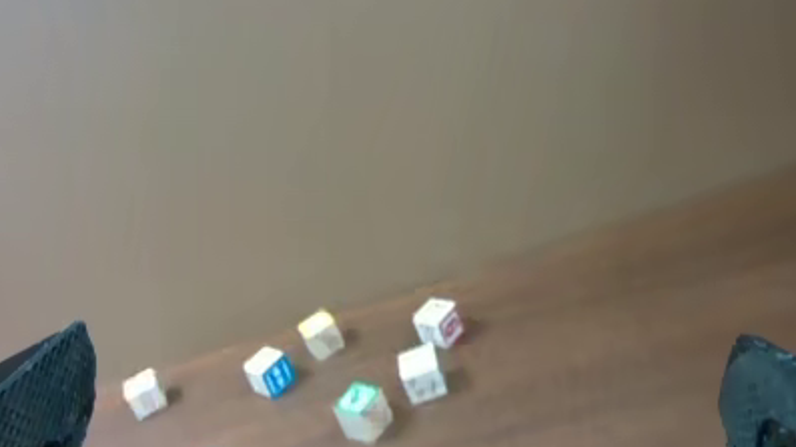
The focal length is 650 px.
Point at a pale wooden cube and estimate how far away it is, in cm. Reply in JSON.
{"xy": [363, 411], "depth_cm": 47.8}
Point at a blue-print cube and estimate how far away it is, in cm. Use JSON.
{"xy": [269, 369], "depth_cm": 58.0}
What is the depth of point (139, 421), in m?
0.625
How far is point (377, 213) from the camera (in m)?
0.654
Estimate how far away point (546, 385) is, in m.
0.485
